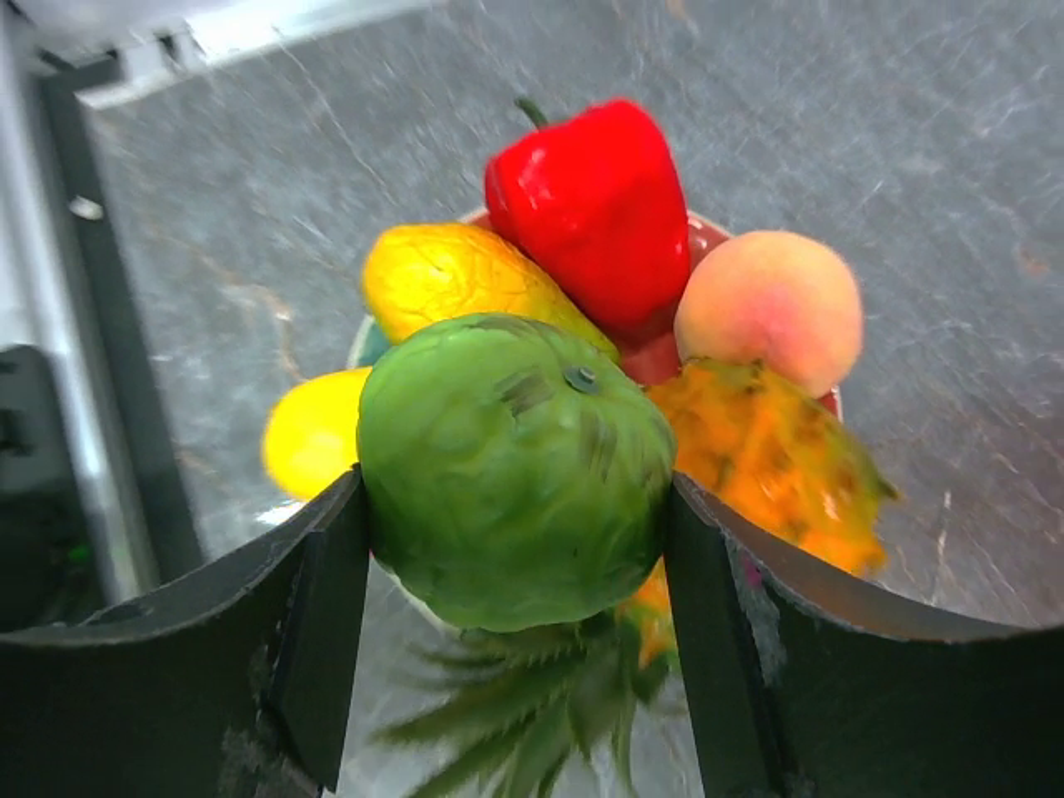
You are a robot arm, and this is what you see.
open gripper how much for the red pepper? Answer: 2.5 inches
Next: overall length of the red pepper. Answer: 4.1 inches
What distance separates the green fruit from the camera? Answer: 4.6 inches
